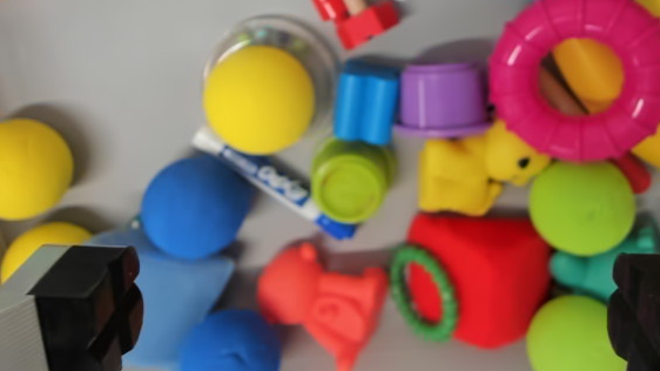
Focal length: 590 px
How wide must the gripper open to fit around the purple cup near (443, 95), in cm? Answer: about 4.9 cm
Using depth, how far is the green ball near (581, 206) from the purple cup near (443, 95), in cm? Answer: about 10.2 cm
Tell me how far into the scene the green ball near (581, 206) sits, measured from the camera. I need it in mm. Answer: about 339 mm
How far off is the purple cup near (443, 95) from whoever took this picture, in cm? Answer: about 32.9 cm
